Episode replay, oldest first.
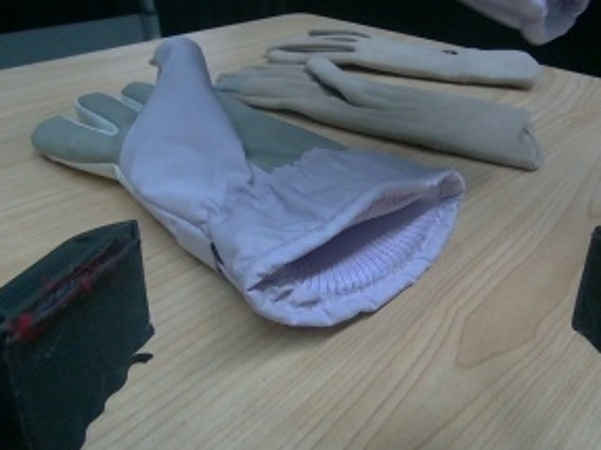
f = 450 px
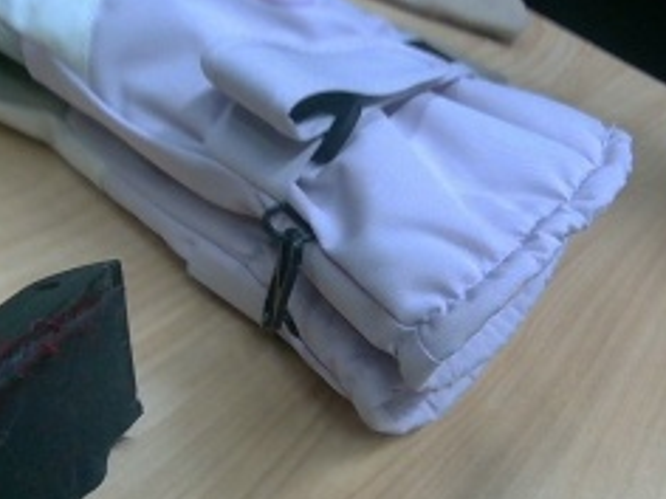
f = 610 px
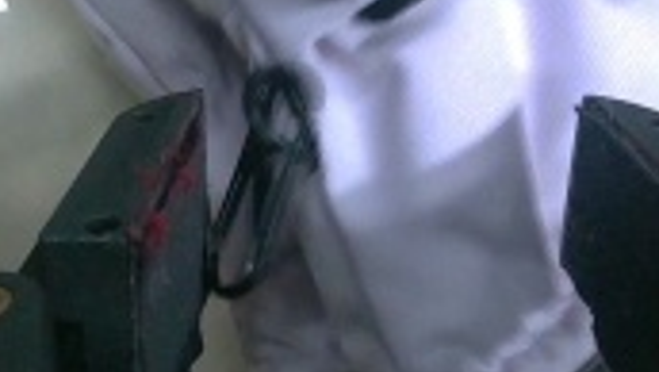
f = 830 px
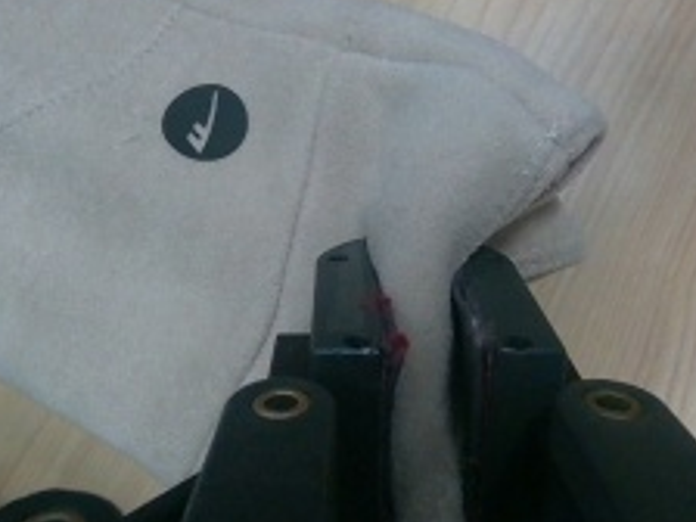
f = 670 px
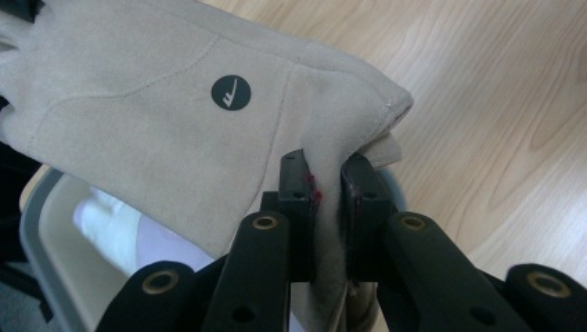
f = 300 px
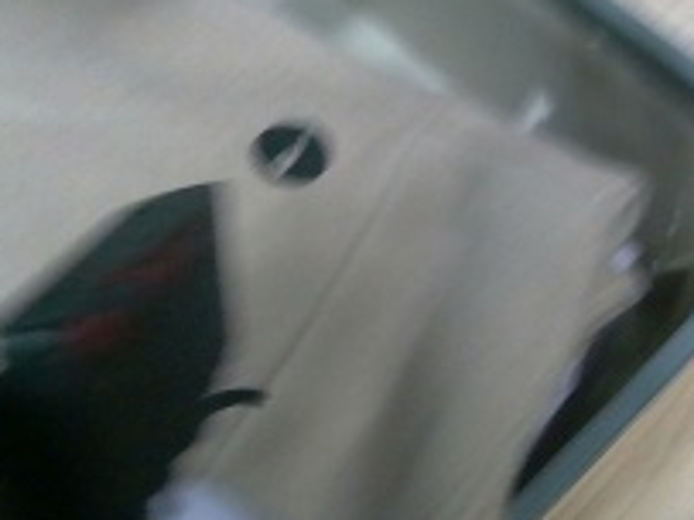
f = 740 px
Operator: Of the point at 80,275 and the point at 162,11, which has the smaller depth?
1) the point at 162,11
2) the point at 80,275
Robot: 2)
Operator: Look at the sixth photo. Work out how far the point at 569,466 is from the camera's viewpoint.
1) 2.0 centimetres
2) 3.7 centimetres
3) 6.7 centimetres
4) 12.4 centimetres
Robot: 4)
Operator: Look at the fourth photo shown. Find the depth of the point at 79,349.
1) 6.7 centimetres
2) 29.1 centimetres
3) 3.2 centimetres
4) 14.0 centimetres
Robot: 4)
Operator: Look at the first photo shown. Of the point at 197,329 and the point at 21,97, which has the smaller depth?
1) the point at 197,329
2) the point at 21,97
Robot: 1)
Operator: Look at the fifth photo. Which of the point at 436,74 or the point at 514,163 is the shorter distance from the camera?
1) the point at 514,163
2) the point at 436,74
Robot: 1)
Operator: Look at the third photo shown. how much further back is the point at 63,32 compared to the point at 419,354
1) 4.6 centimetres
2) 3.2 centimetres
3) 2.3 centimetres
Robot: 1)
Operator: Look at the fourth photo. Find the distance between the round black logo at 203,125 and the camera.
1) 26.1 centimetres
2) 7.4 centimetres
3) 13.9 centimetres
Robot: 3)
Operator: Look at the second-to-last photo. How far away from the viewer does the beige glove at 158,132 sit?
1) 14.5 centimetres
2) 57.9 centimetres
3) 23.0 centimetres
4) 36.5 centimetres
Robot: 1)
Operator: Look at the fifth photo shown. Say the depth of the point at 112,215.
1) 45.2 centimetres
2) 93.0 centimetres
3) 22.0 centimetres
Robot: 3)
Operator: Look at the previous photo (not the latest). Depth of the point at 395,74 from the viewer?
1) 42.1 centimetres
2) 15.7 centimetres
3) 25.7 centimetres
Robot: 3)
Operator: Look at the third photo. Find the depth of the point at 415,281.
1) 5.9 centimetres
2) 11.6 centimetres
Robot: 2)
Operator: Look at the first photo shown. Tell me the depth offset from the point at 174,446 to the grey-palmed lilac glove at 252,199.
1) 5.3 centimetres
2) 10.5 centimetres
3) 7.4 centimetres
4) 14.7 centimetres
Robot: 1)
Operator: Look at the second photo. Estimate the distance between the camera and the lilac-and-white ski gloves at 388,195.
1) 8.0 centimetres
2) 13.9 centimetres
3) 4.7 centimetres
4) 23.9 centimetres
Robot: 2)
